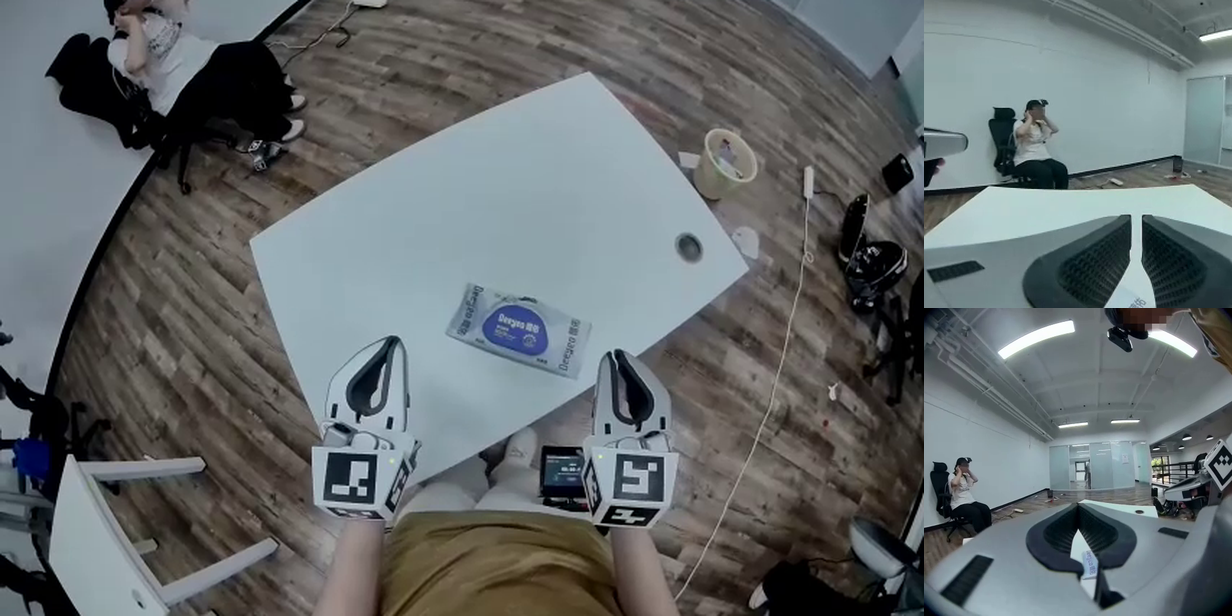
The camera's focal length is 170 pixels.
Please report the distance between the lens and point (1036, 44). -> 2.30 m.
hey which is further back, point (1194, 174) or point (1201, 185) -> Point (1194, 174).
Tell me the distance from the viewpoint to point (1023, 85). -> 2.37 m.
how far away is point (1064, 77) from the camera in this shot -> 2.60 m.
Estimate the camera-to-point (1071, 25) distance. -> 2.43 m.
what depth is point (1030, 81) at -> 2.40 m.
